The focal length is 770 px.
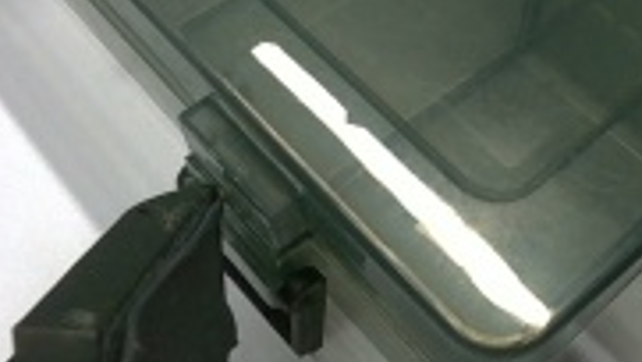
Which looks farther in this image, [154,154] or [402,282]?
[154,154]

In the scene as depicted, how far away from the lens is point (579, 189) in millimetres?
87

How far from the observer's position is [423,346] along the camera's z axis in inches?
3.01

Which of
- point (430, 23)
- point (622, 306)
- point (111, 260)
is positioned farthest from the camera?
point (622, 306)

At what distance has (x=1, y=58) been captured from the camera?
162 mm

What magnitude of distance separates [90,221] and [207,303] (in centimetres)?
6.5

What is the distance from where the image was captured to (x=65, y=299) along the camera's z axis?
0.070 meters

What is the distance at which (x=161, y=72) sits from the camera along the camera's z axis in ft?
0.319

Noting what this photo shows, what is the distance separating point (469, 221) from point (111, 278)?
1.51 inches

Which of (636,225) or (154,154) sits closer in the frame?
(636,225)

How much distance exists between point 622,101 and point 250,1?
0.047 metres

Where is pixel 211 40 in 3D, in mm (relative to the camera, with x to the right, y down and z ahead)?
(-13, -16, 92)

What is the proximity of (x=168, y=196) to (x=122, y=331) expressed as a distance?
25 millimetres

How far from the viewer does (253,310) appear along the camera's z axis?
0.131m

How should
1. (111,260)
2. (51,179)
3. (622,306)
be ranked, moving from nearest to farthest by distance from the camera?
(111,260), (622,306), (51,179)

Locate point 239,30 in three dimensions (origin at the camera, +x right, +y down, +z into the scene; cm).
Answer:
(-0.9, -1.8, 9.3)

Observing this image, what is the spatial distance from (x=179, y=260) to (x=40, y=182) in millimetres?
77

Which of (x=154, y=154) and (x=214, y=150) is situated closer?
(x=214, y=150)

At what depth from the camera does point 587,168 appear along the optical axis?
0.089m

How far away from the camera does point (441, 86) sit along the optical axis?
0.096 metres

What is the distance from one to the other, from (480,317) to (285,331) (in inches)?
1.43

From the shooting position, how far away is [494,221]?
0.281 feet

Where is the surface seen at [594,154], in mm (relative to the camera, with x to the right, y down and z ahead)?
(33, -3, 90)
